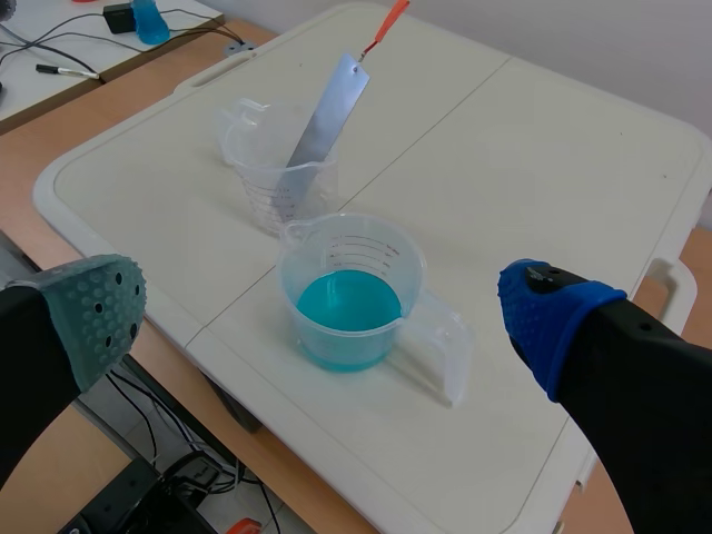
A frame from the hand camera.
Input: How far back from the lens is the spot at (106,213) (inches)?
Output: 16.1 inches
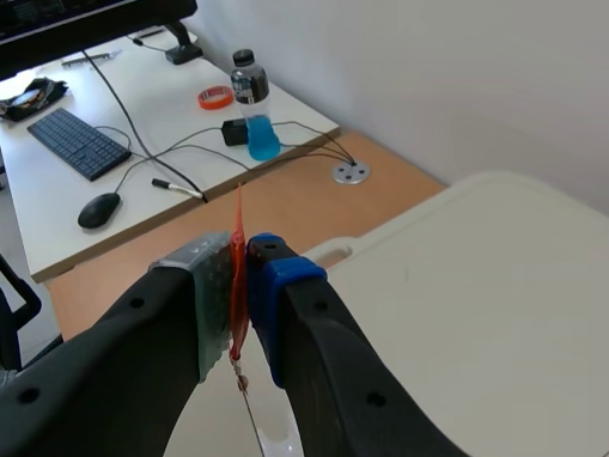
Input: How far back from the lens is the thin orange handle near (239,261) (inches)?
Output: 4.8 inches
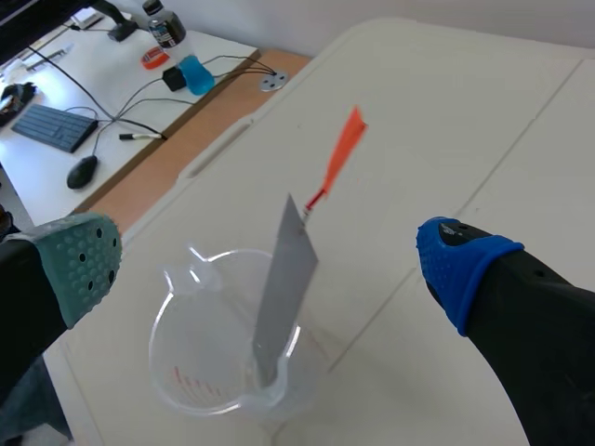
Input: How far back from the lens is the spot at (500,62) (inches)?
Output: 14.3 inches
